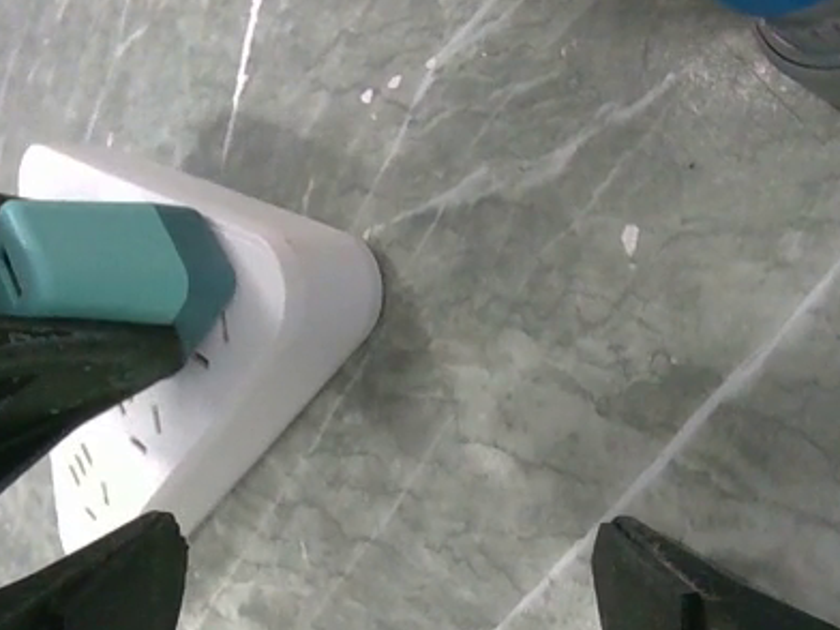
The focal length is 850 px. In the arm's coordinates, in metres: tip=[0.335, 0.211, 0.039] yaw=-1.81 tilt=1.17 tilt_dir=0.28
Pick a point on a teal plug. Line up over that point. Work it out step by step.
Teal plug: at (58, 260)
Spot straight below the gripper: (525, 520)
Offset right in the picture ~ -0.055 m
Offset up in the picture ~ 0.051 m
Picture right, in the arm's axes = (cos(yaw), sin(yaw)) = (cos(-1.81), sin(-1.81)) = (-0.237, -0.972)
Picture up, in the arm's axes = (-sin(yaw), cos(yaw)) = (0.972, -0.237)
Move = offset right * picture right + offset up * picture up = -0.055 * (-0.237, -0.972) + 0.051 * (0.972, -0.237) = (0.063, 0.041) m
Target = tip + move = (0.335, 0.211) + (0.063, 0.041) = (0.398, 0.252) m
Length of the move = sqrt(0.063**2 + 0.041**2) = 0.075 m
Lined up to begin with (within 0.02 m)? 0.075 >= 0.02, so no
